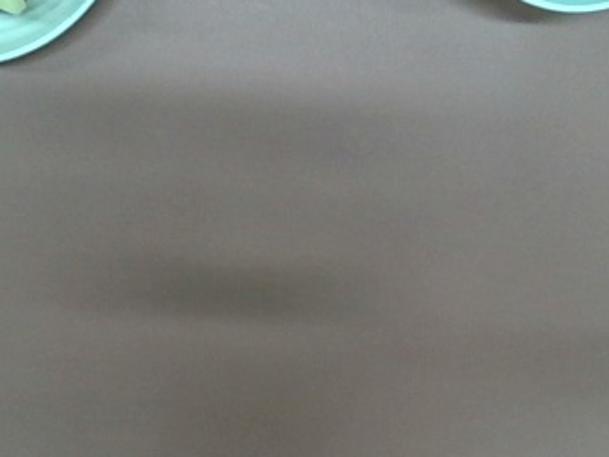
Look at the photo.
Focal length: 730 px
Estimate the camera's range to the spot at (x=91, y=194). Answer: 17.1in
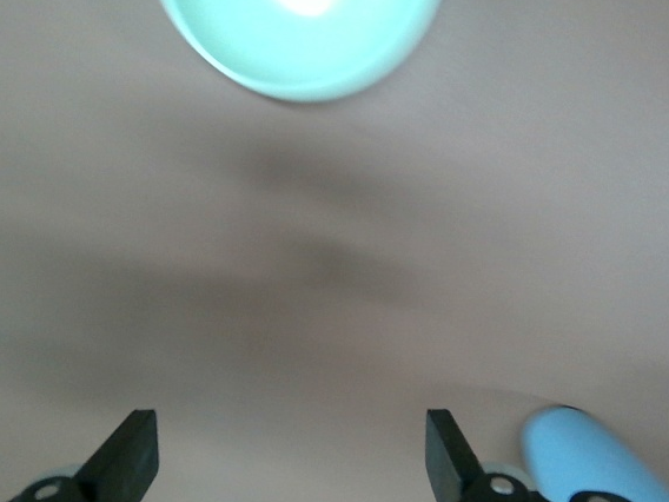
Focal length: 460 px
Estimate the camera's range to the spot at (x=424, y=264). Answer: 12.8in
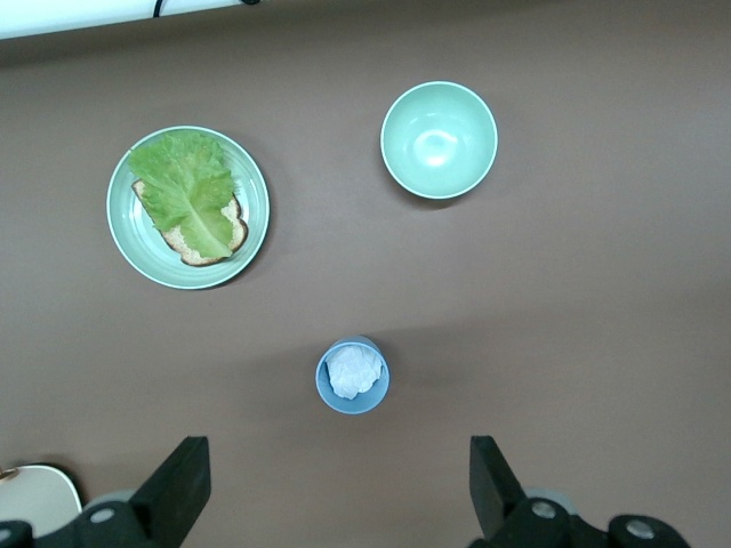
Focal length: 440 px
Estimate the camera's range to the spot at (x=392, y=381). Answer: 22.9in
